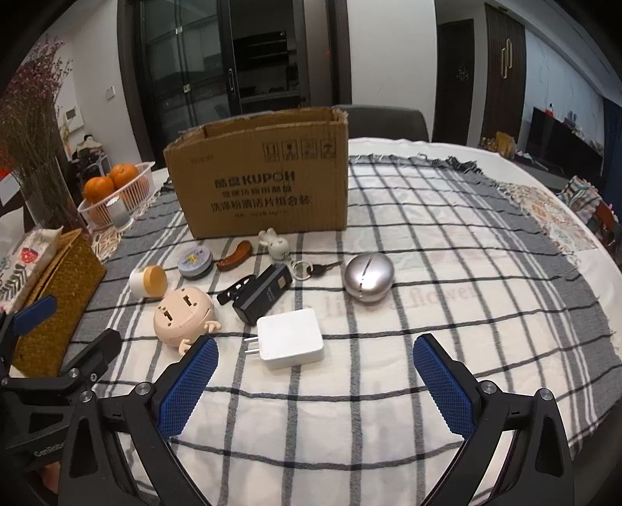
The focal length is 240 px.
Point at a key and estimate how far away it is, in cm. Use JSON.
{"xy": [311, 269], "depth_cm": 27.7}
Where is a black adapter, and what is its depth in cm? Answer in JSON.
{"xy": [263, 294], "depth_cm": 23.1}
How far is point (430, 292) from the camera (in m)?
0.244
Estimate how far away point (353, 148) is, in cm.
61.0
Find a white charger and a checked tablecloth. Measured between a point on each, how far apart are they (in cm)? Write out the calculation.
White charger: at (290, 339), depth ≈ 19.4 cm
Checked tablecloth: at (389, 389), depth ≈ 17.5 cm
Offset in the image plane ≈ 9.2 cm
Depth offset = 19.4 - 17.5 = 1.9 cm
Straight-line distance = √(offset in the image plane² + depth offset²) = √(9.2² + 1.9²) = 9.4 cm
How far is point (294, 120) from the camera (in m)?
0.336
